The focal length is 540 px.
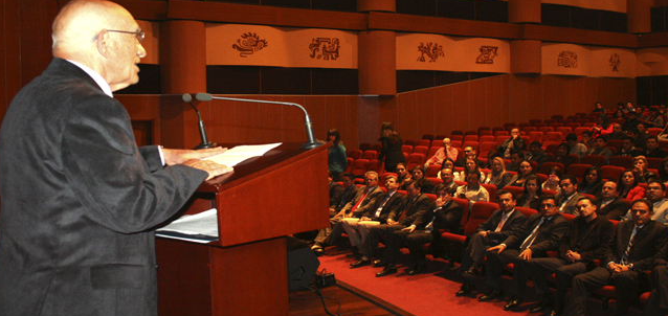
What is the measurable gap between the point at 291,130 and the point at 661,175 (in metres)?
7.01

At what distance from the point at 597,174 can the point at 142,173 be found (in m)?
6.04

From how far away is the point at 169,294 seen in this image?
1.64m

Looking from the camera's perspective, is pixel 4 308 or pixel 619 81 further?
pixel 619 81

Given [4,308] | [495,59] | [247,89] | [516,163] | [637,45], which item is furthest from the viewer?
[637,45]

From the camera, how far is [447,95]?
42.7ft

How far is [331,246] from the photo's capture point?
6773mm

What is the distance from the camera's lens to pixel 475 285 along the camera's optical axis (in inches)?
195

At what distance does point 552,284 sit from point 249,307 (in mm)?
3501

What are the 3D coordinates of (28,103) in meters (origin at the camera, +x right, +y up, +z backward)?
(-0.58, 0.10, -1.01)

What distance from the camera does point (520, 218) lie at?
483cm

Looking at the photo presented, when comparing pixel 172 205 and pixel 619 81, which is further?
pixel 619 81

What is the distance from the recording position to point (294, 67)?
11143 millimetres

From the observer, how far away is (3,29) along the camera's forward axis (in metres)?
6.94

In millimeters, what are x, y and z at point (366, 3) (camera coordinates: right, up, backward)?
(700, 3280, -11353)

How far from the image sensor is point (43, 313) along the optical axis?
1.00 meters

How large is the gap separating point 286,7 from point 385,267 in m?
6.93

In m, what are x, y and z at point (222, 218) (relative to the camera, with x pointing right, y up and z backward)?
(-0.26, -0.14, -1.23)

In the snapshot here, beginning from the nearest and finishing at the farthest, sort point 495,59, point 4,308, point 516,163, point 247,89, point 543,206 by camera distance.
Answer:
point 4,308, point 543,206, point 516,163, point 247,89, point 495,59

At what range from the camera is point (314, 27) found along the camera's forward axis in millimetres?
11150

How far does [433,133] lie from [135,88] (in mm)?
6874

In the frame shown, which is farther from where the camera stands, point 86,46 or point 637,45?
point 637,45

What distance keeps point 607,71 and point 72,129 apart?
17048mm
